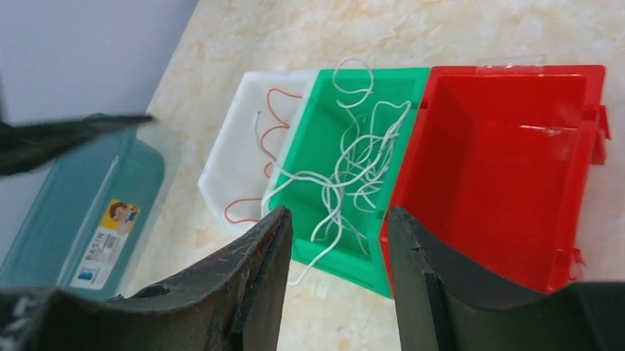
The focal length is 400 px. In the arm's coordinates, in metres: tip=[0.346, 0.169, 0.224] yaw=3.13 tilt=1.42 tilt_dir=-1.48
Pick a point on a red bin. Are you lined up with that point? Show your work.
Red bin: at (507, 163)
Where the gripper would land, going straight down: (497, 300)
Error right in the picture ≈ 0.029 m
Error up in the picture ≈ 0.104 m
Picture right, in the arm's axes = (cos(yaw), sin(yaw)) = (cos(3.13), sin(3.13)) = (-1.000, 0.012)
Picture up, in the arm's axes = (-sin(yaw), cos(yaw)) = (-0.012, -1.000)
Move = error right × picture right + error up × picture up = 0.029 × (-1.000, 0.012) + 0.104 × (-0.012, -1.000) = (-0.030, -0.104) m
Goal = tip + move = (0.346, 0.169) + (-0.030, -0.104) = (0.316, 0.065) m
Distance to move = √((-0.030)² + (-0.104)²) = 0.108 m
Lined up (within 0.02 m)? 0.108 ≥ 0.02, so no
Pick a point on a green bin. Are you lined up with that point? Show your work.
Green bin: at (315, 131)
Where the gripper would land, going straight down: (497, 300)
Error right in the picture ≈ -0.124 m
Error up in the picture ≈ 0.156 m
Picture right, in the arm's axes = (cos(yaw), sin(yaw)) = (cos(3.13), sin(3.13)) = (-1.000, 0.012)
Picture up, in the arm's axes = (-sin(yaw), cos(yaw)) = (-0.012, -1.000)
Move = error right × picture right + error up × picture up = -0.124 × (-1.000, 0.012) + 0.156 × (-0.012, -1.000) = (0.122, -0.157) m
Goal = tip + move = (0.346, 0.169) + (0.122, -0.157) = (0.468, 0.012) m
Distance to move = √(0.122² + (-0.157)²) = 0.199 m
Lined up (within 0.02 m)? 0.199 ≥ 0.02, so no
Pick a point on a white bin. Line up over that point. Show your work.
White bin: at (236, 140)
Where the gripper would land, going straight down: (497, 300)
Error right in the picture ≈ -0.241 m
Error up in the picture ≈ 0.186 m
Picture right, in the arm's axes = (cos(yaw), sin(yaw)) = (cos(3.13), sin(3.13)) = (-1.000, 0.012)
Picture up, in the arm's axes = (-sin(yaw), cos(yaw)) = (-0.012, -1.000)
Move = error right × picture right + error up × picture up = -0.241 × (-1.000, 0.012) + 0.186 × (-0.012, -1.000) = (0.239, -0.189) m
Goal = tip + move = (0.346, 0.169) + (0.239, -0.189) = (0.585, -0.020) m
Distance to move = √(0.239² + (-0.189)²) = 0.305 m
Lined up before moving (within 0.02 m)? 0.305 ≥ 0.02, so no
